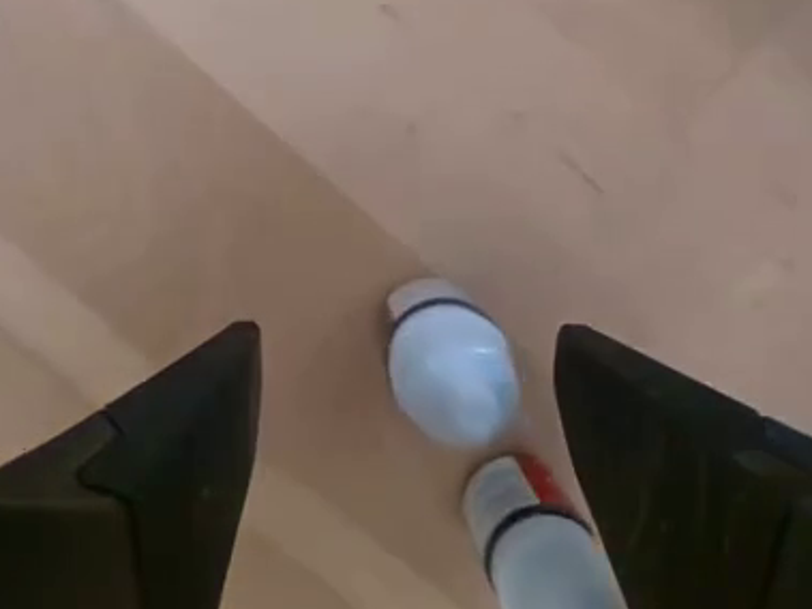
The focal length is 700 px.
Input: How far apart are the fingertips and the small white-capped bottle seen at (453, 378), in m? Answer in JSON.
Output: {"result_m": 0.007}
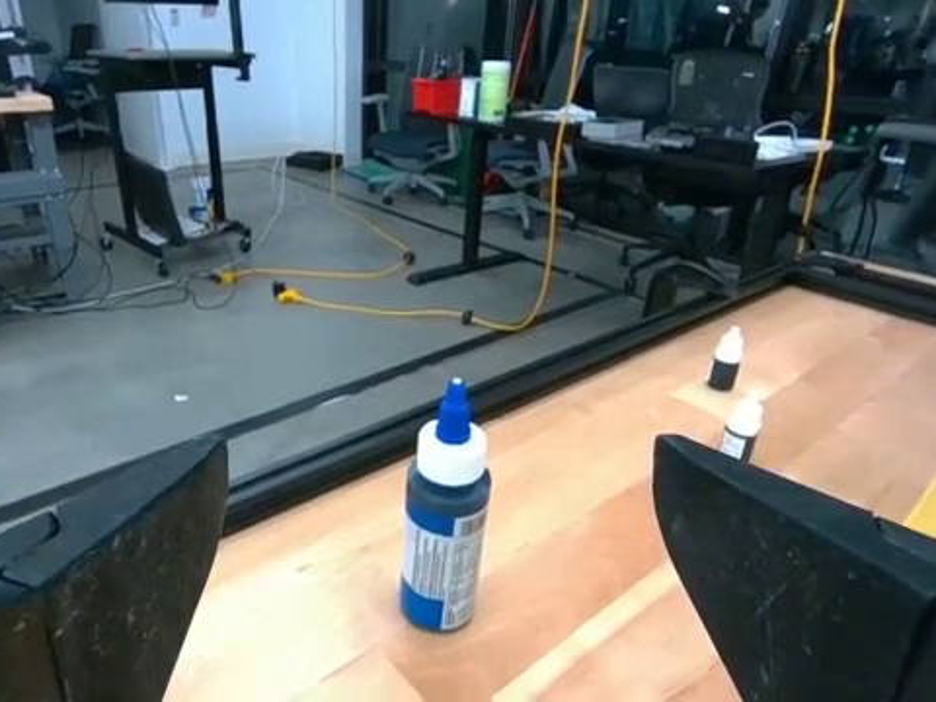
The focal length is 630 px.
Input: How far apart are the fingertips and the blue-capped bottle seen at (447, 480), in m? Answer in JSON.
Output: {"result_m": 0.138}
